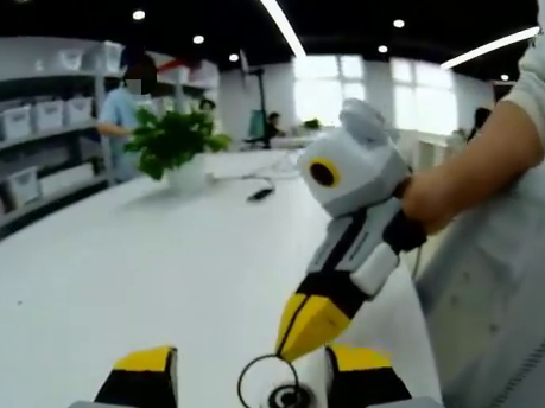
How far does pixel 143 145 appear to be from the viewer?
27.64 inches

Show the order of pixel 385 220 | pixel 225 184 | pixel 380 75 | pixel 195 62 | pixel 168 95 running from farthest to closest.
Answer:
1. pixel 380 75
2. pixel 195 62
3. pixel 168 95
4. pixel 225 184
5. pixel 385 220

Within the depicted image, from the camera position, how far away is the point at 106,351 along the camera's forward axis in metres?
0.193

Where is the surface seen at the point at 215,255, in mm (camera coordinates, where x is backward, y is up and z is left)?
(-402, -84, 93)

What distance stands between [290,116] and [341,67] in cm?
156.0

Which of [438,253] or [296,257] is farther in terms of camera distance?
[296,257]

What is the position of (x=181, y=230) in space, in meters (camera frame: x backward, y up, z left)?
(-0.510, -0.055, 0.194)

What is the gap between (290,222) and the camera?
52.3 centimetres

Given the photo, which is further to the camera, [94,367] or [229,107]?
[229,107]

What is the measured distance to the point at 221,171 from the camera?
1.151 m

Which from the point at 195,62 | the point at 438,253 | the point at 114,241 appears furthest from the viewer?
the point at 195,62

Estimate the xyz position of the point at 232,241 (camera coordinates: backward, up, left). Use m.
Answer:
(-0.450, -0.067, 0.073)

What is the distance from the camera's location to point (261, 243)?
436mm

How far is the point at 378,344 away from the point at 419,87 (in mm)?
5636

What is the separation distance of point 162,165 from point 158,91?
120.94 inches

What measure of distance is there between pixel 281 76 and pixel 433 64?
336.8 centimetres

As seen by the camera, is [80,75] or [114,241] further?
[80,75]

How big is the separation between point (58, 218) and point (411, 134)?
550.3 cm

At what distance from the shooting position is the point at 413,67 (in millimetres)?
4122

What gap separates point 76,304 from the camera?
0.263 m

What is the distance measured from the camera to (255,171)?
42.99 inches

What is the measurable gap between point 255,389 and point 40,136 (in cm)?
222.4

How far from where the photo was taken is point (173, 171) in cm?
77.7
